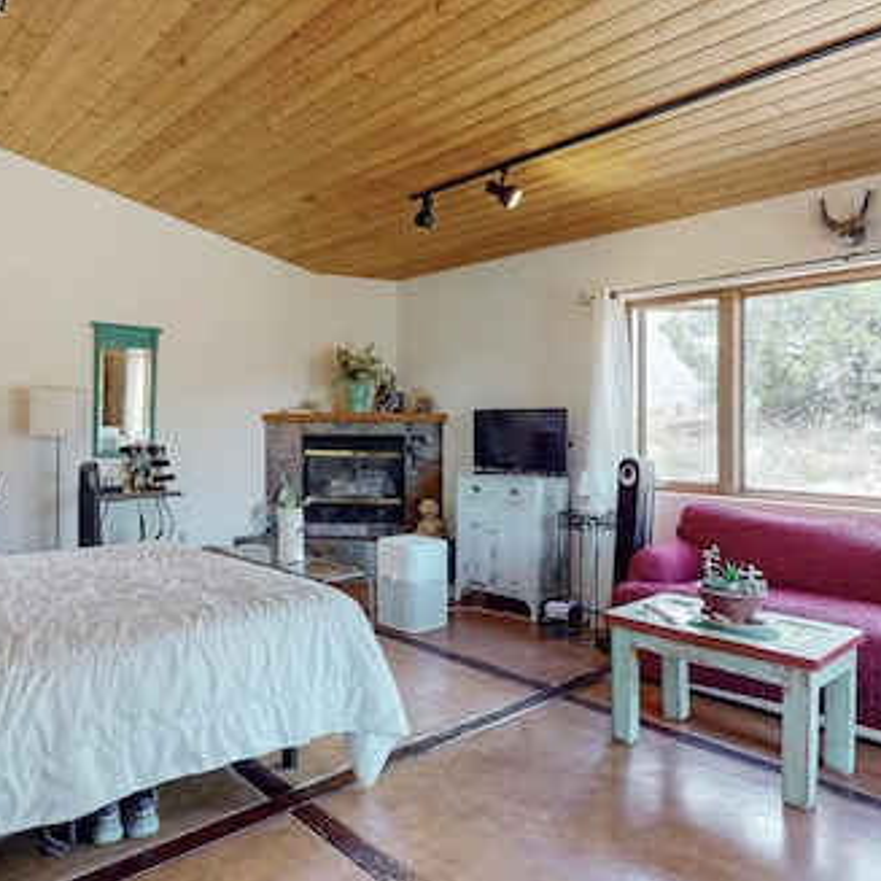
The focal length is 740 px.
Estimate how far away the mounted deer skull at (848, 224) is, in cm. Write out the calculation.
Edges: (815, 213), (869, 213)
Actual size ≈ 27.4 cm
Size in pixels = 869 - 815 = 54 px
Distance from the camera = focal length · actual size / size in pixels = 740 · 27.4 / 54 = 375.5 cm
